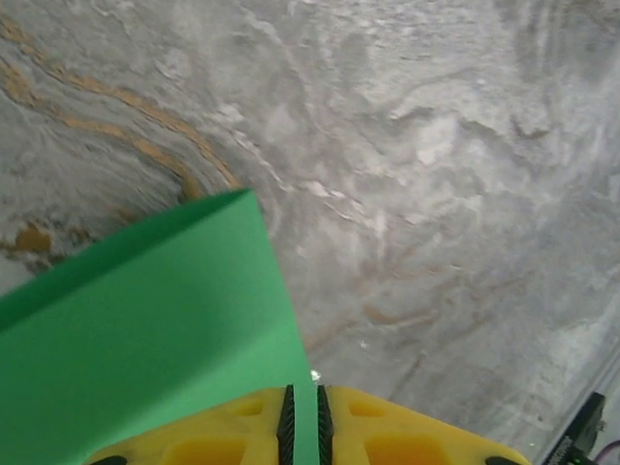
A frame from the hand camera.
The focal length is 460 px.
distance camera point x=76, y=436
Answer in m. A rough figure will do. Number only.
0.09

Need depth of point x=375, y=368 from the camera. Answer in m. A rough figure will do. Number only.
0.17

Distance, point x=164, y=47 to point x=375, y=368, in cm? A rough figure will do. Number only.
13

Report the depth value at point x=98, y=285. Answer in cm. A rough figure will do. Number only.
9

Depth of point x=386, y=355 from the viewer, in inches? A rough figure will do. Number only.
7

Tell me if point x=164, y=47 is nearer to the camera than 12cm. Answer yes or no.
yes

